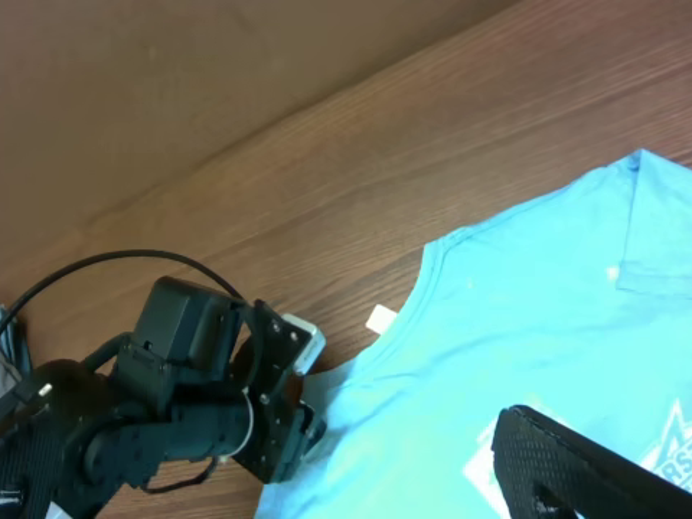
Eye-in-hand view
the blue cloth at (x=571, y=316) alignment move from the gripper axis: Right 25 centimeters, down 14 centimeters
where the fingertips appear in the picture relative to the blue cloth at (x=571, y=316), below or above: Below
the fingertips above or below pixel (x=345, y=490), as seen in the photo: Above
